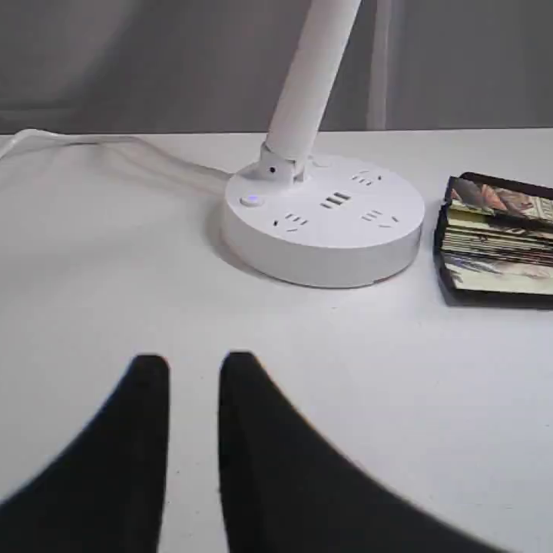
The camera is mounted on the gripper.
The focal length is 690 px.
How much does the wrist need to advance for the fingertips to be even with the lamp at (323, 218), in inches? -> 13.4 inches.
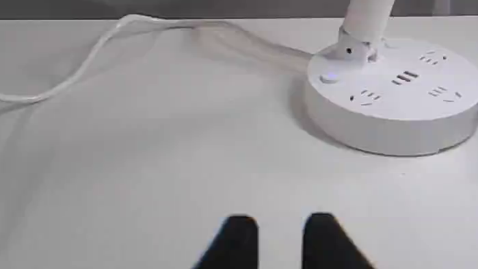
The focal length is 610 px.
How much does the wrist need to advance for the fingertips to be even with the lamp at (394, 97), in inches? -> 13.2 inches.
